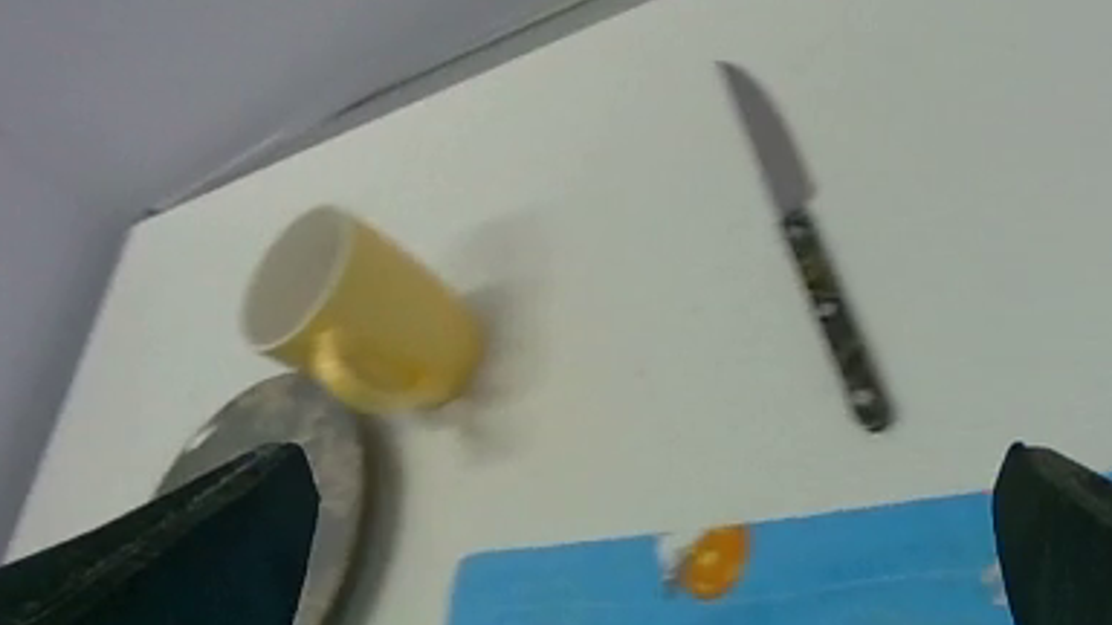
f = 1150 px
Question: Which half of the picture would contain the cup, right or left, after a flip that keeps the top and bottom edges where they are?
Answer: right

Question: Scanning the photo from its right edge to its left, does the centre come after or before the cup?
Answer: before

